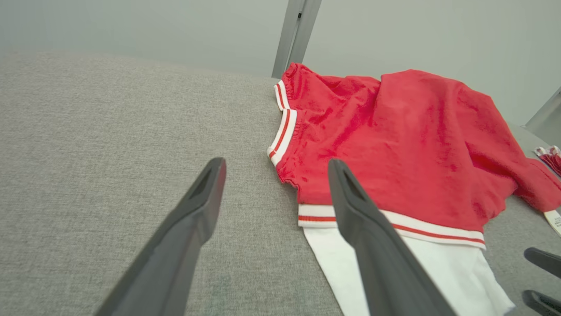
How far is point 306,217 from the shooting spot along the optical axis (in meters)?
0.19

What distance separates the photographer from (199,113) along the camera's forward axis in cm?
26.6

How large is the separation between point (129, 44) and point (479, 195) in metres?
0.74

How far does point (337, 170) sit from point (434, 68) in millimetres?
855

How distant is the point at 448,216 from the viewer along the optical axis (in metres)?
0.23

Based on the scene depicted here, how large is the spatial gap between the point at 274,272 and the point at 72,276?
0.384 feet

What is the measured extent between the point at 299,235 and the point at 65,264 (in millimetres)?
147

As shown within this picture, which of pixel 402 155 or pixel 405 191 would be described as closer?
pixel 405 191

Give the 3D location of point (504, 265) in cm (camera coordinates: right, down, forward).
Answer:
(19.2, 9.3, 21.9)

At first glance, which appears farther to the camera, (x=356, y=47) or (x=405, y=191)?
(x=356, y=47)

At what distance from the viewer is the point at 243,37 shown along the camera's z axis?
63.0 centimetres

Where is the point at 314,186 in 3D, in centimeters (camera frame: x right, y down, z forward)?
(2.7, 2.2, 20.3)

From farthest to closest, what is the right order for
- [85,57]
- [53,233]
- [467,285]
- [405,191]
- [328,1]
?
1. [328,1]
2. [85,57]
3. [405,191]
4. [467,285]
5. [53,233]

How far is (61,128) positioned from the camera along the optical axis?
8.03 inches

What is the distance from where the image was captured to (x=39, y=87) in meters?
0.24

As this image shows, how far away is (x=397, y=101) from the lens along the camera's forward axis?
331 mm

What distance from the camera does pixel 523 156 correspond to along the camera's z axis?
11.88 inches

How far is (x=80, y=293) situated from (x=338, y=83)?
0.34 m

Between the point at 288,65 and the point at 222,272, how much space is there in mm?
641

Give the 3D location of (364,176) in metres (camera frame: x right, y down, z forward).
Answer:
(0.075, 0.016, 0.232)

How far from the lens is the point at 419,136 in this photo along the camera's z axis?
0.983ft

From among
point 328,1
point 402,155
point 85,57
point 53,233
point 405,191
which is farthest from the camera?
point 328,1

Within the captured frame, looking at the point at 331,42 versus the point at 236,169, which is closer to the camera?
the point at 236,169
